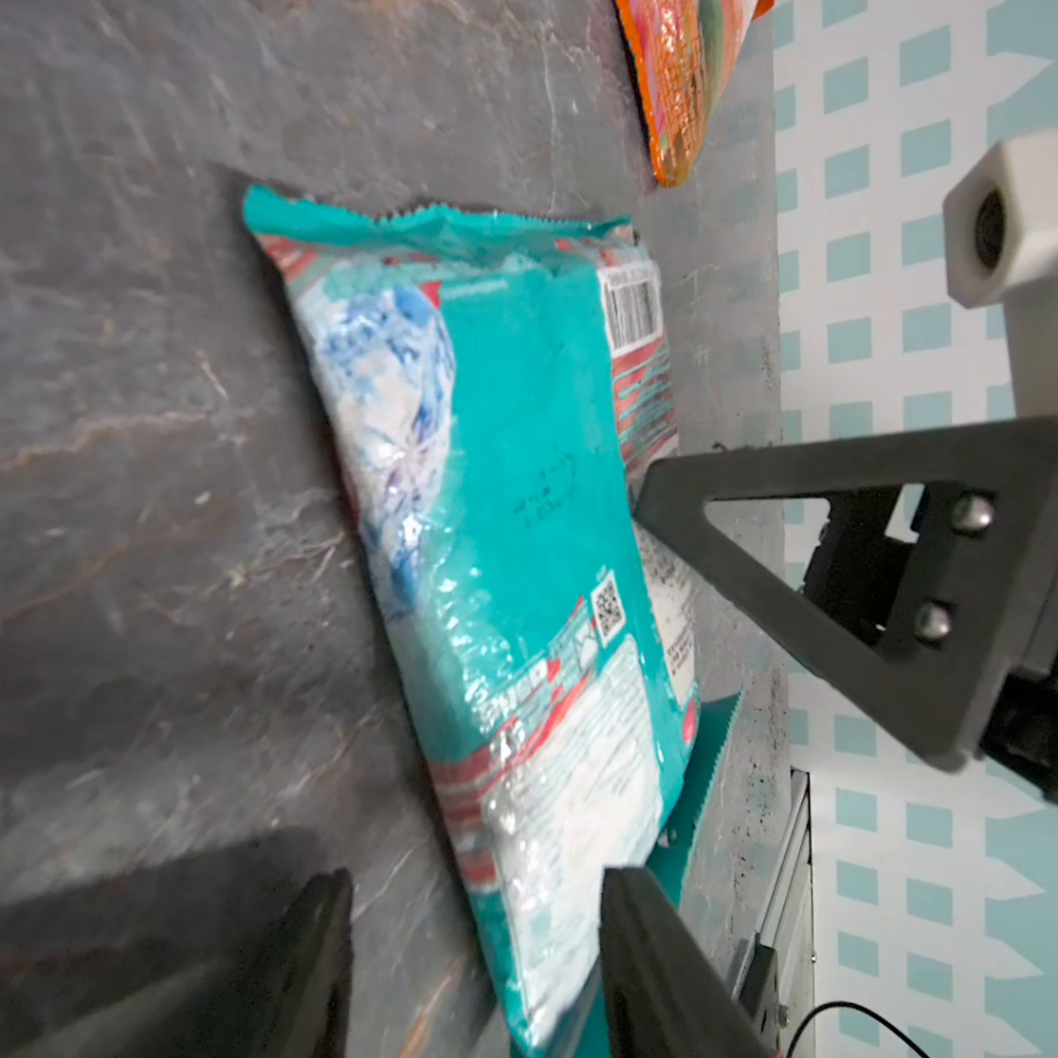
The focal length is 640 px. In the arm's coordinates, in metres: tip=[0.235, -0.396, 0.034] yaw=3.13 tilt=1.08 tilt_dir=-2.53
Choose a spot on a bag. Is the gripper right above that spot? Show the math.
Bag: at (496, 511)
Where the gripper would land: (368, 881)
Gap right in the picture ≈ 0.012 m
Gap up in the picture ≈ 0.058 m
Picture right, in the arm's axes = (cos(yaw), sin(yaw)) = (cos(3.13), sin(3.13)) = (-1.000, 0.012)
Picture up, in the arm's axes = (-sin(yaw), cos(yaw)) = (-0.012, -1.000)
Move = gap right · picture right + gap up · picture up = 0.012 · (-1.000, 0.012) + 0.058 · (-0.012, -1.000) = (-0.013, -0.058) m
New position = tip + move = (0.235, -0.396) + (-0.013, -0.058) = (0.222, -0.454) m
Length of the move = √((-0.013)² + (-0.058)²) = 0.059 m
Lined up (within 0.02 m)? 0.059 ≥ 0.02, so no
